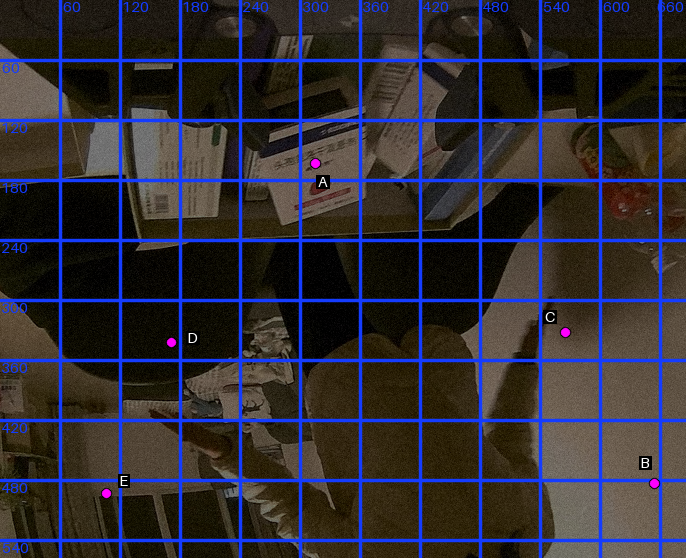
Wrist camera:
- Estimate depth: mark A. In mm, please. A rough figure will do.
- 219 millimetres
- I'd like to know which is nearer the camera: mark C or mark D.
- mark D
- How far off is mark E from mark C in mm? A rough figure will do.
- 4615 millimetres
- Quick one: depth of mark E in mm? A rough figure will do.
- 3406 millimetres
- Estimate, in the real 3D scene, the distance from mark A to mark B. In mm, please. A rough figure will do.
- 998 millimetres
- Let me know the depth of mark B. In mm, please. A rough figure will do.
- 628 millimetres
